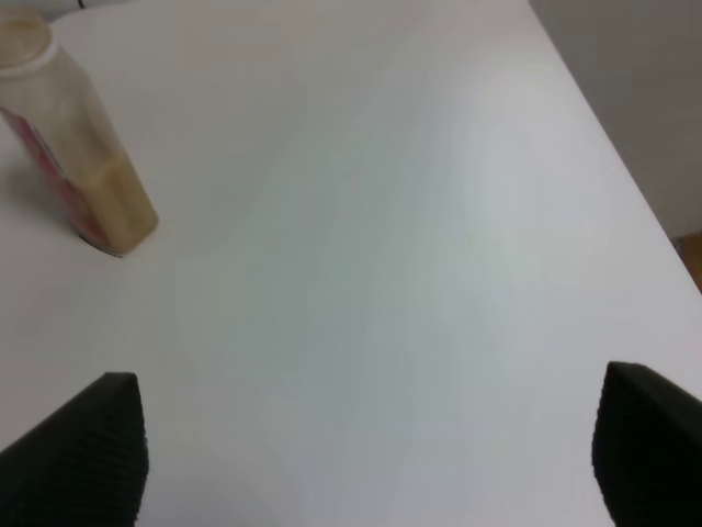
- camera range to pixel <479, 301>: 16.6 in
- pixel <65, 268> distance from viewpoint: 17.3 in
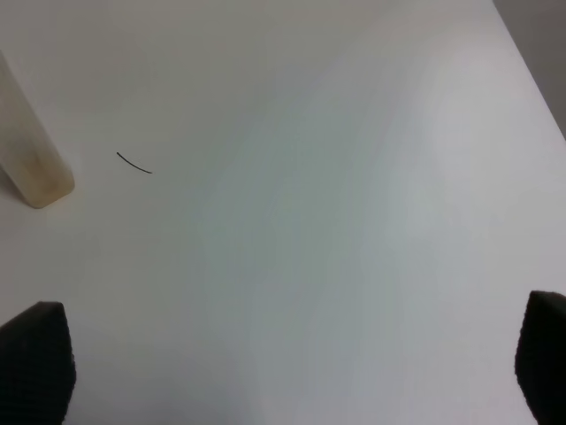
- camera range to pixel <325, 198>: 17.2 in
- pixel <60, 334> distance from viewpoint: 3.9 in
